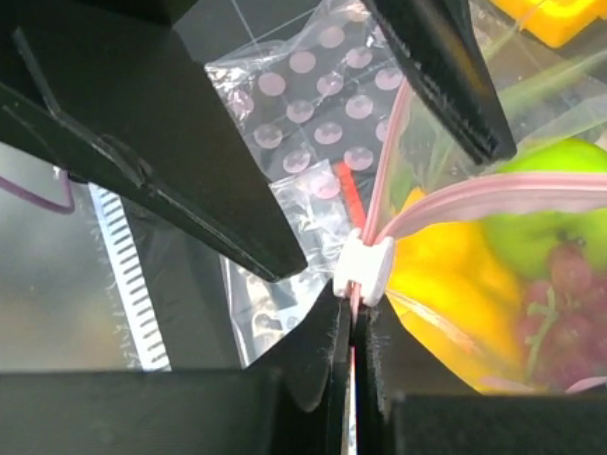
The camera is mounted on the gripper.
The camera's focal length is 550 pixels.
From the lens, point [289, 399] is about 4.2 cm away.
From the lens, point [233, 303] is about 47.2 cm away.
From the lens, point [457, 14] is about 11.1 cm away.
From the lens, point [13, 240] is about 56.7 cm away.
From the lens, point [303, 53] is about 54.8 cm away.
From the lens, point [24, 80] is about 10.9 cm away.
